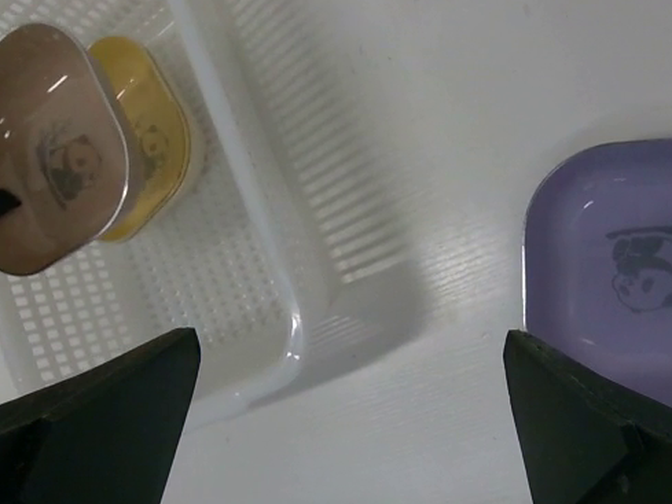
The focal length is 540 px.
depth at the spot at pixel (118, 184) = 35.5 centimetres.
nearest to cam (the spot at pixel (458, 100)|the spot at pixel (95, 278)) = The spot at pixel (458, 100).
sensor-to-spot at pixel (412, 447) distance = 37.9 centimetres.
